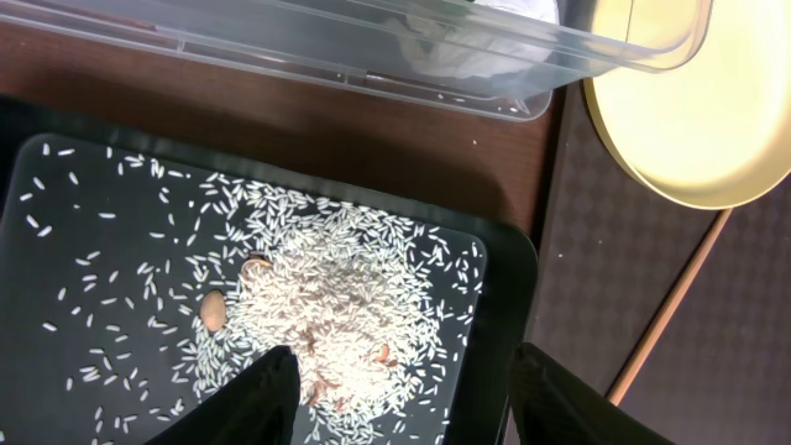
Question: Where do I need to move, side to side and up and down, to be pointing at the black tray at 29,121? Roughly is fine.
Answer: left: 165 mm, then up: 35 mm

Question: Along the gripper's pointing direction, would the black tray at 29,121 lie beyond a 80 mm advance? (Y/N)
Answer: Y

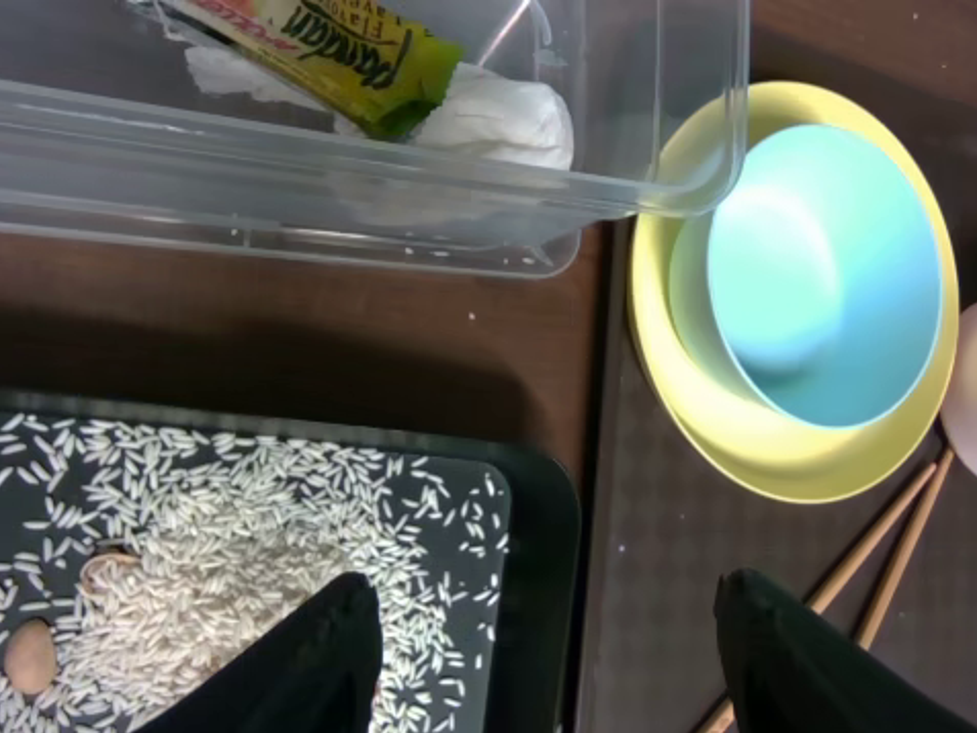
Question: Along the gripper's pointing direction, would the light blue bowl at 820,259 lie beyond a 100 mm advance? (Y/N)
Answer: Y

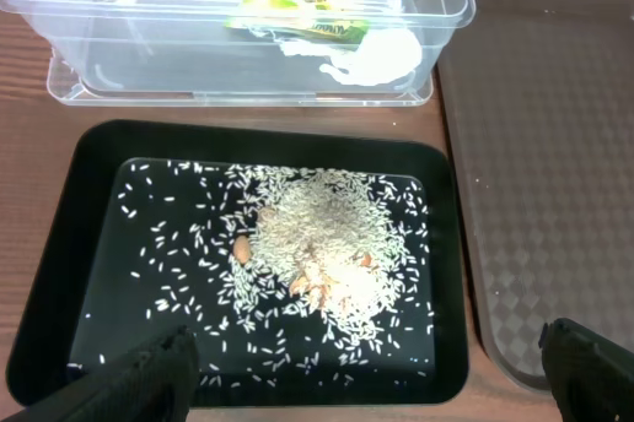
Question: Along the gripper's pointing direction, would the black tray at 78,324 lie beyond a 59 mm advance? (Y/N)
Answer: Y

